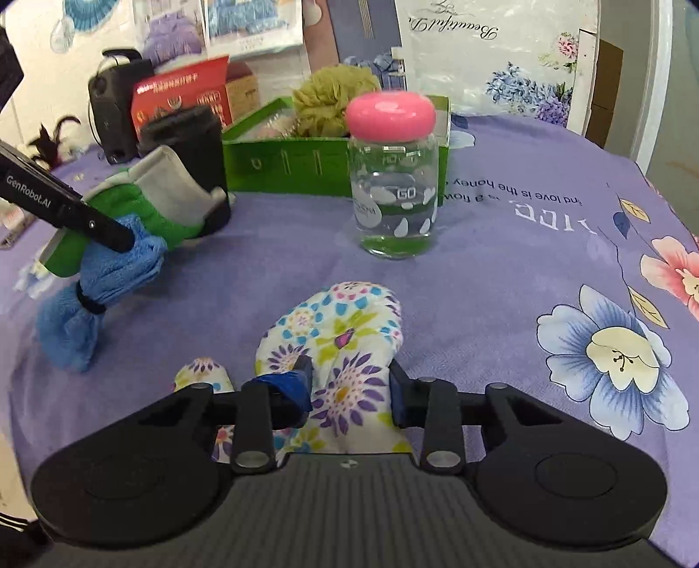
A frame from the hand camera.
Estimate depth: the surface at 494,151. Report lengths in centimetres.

41.0 cm

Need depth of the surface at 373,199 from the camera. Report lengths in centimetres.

23.8 cm

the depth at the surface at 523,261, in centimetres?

24.7 cm

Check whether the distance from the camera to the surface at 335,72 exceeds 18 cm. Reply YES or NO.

YES

